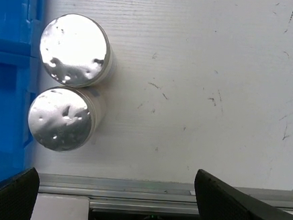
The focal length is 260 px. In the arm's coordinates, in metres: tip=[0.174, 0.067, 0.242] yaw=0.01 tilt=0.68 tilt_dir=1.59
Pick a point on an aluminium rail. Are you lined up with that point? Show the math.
Aluminium rail: at (180, 198)
Going straight down, the gripper lands at: (124, 122)
Gap right in the image ≈ 0.088 m
Gap up in the image ≈ -0.117 m
Image right, in the arm's axes = (cos(yaw), sin(yaw)) = (cos(0.01), sin(0.01)) = (1.000, 0.010)
Image up, in the arm's axes = (-sin(yaw), cos(yaw)) = (-0.010, 1.000)
Move = gap right * image right + gap up * image up = 0.088 * (1.000, 0.010) + (-0.117) * (-0.010, 1.000) = (0.089, -0.116) m
New position = tip + move = (0.174, 0.067) + (0.089, -0.116) = (0.263, -0.049) m
Distance to move = sqrt(0.089^2 + (-0.116)^2) = 0.146 m
Lined up (within 0.02 m)? 0.146 >= 0.02, so no
